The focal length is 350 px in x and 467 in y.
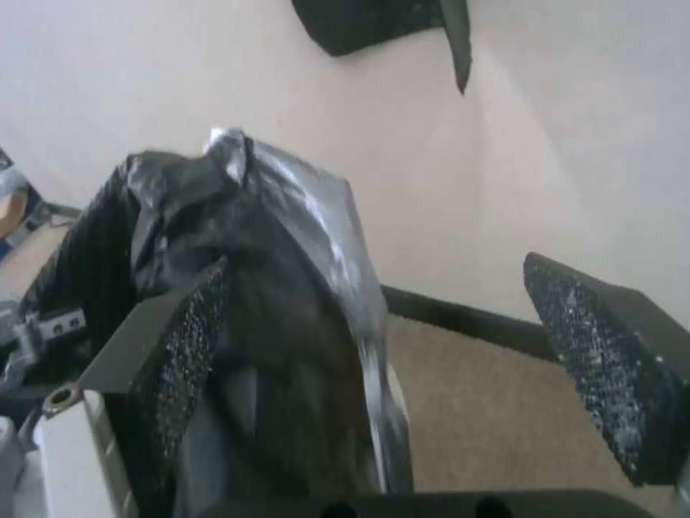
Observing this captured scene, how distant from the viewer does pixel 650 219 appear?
39.5 centimetres

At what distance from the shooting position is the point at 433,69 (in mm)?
416

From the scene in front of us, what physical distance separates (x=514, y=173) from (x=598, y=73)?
0.121 m

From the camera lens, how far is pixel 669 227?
15.43 inches

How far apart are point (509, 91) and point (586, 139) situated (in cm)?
9.1

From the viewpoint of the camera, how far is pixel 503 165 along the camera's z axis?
1.452ft

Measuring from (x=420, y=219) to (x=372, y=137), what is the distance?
12.8cm

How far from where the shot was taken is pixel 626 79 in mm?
334

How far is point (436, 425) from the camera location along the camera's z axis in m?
0.596

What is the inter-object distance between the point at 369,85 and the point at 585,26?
241mm

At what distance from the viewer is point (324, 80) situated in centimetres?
49.8

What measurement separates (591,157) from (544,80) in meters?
0.089

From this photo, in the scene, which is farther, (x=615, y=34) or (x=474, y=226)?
(x=474, y=226)

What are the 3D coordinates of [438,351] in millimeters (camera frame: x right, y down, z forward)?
(173, 130, 665)

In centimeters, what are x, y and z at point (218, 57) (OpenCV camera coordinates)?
(-21.2, -25.0, 56.7)

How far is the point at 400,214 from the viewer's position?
1.884 feet

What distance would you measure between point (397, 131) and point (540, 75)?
18.2cm

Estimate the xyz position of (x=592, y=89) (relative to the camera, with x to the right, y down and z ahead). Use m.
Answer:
(0.249, -0.131, 0.352)

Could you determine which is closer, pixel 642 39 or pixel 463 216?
pixel 642 39

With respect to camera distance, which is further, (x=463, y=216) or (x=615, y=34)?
(x=463, y=216)

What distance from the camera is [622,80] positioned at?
13.22 inches
